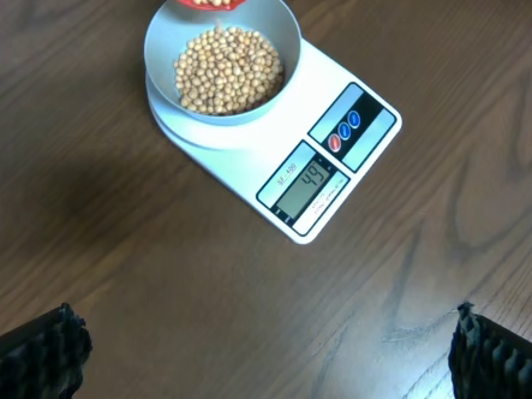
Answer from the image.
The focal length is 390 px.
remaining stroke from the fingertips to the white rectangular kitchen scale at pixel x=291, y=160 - 25 centimeters
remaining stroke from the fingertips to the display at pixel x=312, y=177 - 24 centimeters
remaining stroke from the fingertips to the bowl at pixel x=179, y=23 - 28 centimeters
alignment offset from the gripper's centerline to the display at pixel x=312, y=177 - right by 4 centimeters and down by 6 centimeters
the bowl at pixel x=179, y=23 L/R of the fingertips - left
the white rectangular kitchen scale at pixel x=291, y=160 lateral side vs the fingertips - right
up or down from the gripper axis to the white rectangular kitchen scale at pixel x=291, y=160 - down
